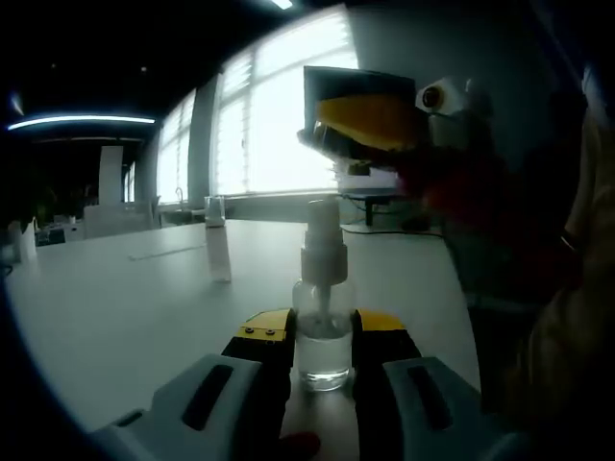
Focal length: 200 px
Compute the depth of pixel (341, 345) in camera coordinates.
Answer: Looks like 3.5 in.
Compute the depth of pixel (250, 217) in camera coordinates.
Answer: Looks like 73.6 in.
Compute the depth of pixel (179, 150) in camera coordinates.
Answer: Looks like 107.1 in.
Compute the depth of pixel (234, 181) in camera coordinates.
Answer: Looks like 77.3 in.
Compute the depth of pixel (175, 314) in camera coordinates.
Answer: Looks like 6.5 in.
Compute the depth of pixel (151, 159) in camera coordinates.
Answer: Looks like 136.2 in.
